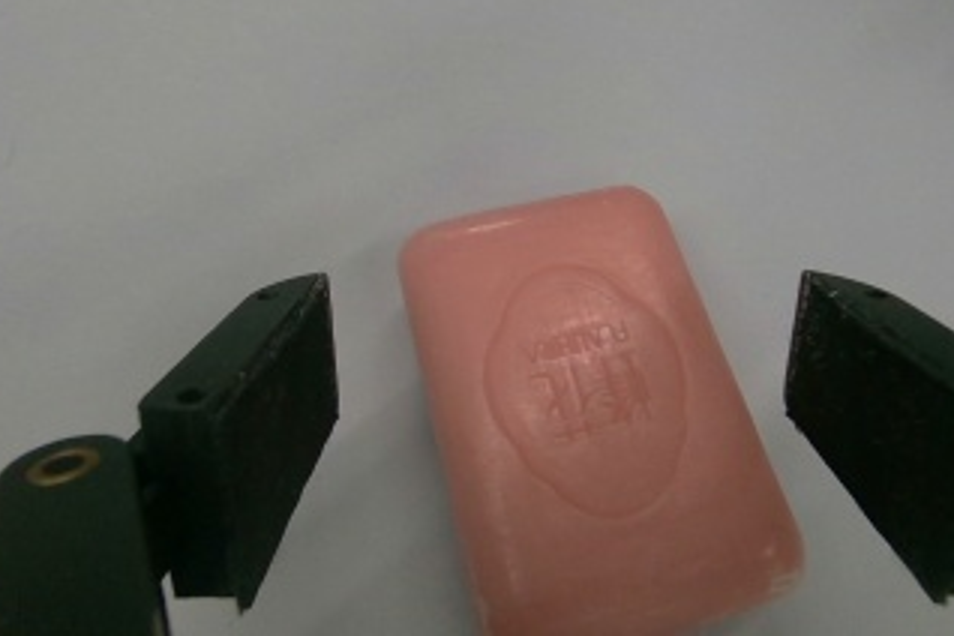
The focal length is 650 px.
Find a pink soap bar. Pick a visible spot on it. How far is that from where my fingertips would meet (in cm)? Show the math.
Where the fingertips would meet: at (550, 319), depth ~ 11.4 cm
Pink soap bar: at (628, 535), depth ~ 10.0 cm
Forward = object depth - fingertip depth = 10.0 - 11.4 = -1.4 cm
Right of the fingertips ~ 1.1 cm
Down from the fingertips ~ 3.2 cm
Straight-line distance = sqrt(forward**2 + right**2 + down**2) = sqrt((-1.4)**2 + 1.1**2 + 3.2**2) = 3.7 cm
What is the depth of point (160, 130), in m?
0.165
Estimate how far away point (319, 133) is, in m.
0.165
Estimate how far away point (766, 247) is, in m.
0.151
